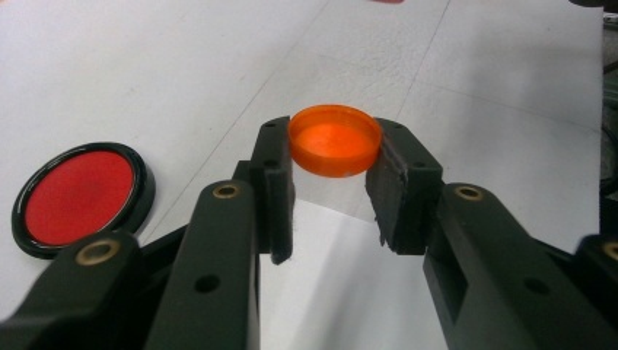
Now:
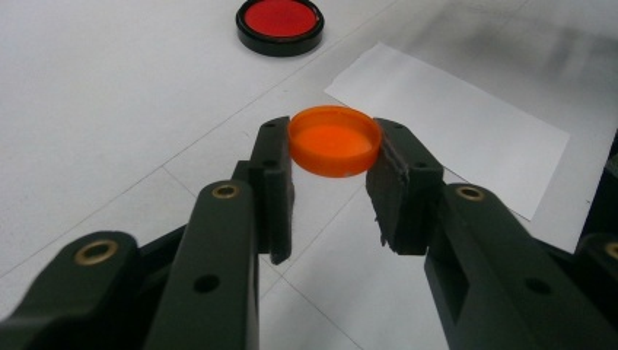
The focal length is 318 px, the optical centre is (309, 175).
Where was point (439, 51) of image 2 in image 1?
hidden
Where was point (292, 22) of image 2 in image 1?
[97, 200]
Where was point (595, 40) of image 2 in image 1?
[534, 71]
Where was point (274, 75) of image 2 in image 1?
hidden
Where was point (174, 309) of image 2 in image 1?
on the gripper
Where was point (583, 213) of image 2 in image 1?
out of view
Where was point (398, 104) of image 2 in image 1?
[269, 304]
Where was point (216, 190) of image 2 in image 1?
on the gripper
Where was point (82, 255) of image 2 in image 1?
on the gripper
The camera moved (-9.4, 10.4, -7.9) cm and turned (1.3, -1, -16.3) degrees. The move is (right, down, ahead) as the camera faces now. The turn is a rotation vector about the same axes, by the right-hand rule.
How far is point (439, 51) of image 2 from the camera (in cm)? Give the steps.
Same point in image 1: hidden, so can't triangulate
Estimated depth ≈ 25.8 cm
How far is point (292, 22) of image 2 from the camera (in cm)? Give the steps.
Same point in image 1: (97, 200)
Lens distortion: small
Corrected for the turn = (97, 200) rotated by (-1.3, 1, 16.3) degrees = (105, 148)
Parallax in x = 105 - 292 = -187 px
Pixels from centre = 105 - 309 = -204 px
Depth = (focal length × move right - pixels from centre × move ahead) / parallax = (318 × (-9.4) - (-204) × (-7.9)) / (-187) = (-2989.2 - 1611.6) / (-187) = -4600.8 / (-187) = 24.6 cm
